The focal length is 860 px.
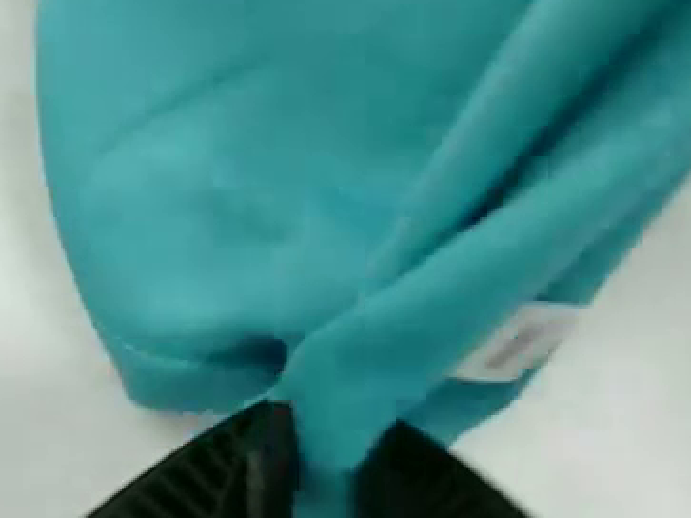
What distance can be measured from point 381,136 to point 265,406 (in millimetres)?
50

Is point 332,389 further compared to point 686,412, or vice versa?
point 686,412

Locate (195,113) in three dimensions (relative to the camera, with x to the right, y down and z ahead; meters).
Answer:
(-0.025, -0.024, 0.146)

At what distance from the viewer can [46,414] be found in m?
0.168

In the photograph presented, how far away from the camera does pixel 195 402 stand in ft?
0.503

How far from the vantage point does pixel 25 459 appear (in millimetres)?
171

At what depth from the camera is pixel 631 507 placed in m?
0.167

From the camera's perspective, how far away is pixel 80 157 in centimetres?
14.6

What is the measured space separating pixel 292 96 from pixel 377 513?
0.071 metres

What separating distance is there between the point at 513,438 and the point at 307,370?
2.08 inches

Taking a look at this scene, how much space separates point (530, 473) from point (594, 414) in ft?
0.056

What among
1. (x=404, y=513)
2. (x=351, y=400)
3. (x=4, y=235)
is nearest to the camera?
(x=404, y=513)

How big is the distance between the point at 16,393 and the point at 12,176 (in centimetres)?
4.3

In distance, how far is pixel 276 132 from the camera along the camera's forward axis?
147mm

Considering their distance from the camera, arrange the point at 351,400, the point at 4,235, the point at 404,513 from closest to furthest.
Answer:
the point at 404,513
the point at 351,400
the point at 4,235

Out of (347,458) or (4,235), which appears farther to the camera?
(4,235)

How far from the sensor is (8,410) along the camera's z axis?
168 millimetres

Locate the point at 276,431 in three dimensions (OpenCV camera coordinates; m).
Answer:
(-0.010, 0.025, 0.126)

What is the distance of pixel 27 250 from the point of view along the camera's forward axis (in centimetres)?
15.8

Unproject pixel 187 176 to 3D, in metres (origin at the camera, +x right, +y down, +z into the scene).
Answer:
(-0.027, -0.014, 0.146)

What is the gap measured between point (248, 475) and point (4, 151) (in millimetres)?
77

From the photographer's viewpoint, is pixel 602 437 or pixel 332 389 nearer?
pixel 332 389

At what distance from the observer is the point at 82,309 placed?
0.529 feet
